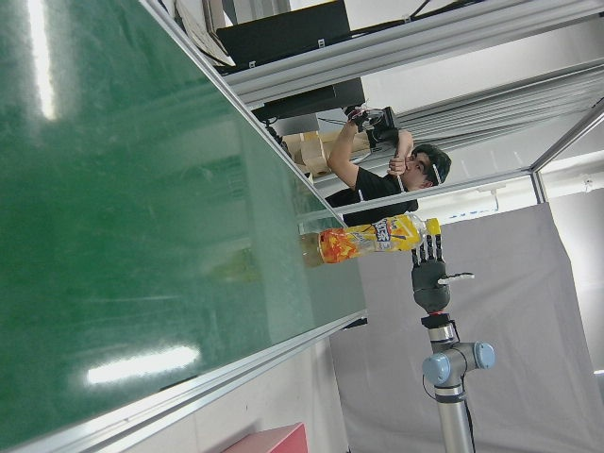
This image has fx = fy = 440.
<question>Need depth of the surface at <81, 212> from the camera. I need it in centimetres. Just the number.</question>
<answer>19.4</answer>
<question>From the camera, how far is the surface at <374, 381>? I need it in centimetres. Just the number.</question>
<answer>169.4</answer>
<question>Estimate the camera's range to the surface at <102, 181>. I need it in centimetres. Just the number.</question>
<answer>21.4</answer>
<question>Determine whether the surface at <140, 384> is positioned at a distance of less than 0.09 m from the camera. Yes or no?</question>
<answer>no</answer>
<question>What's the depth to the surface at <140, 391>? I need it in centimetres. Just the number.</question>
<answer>21.2</answer>
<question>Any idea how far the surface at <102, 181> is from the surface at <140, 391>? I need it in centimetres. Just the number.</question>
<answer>10.4</answer>
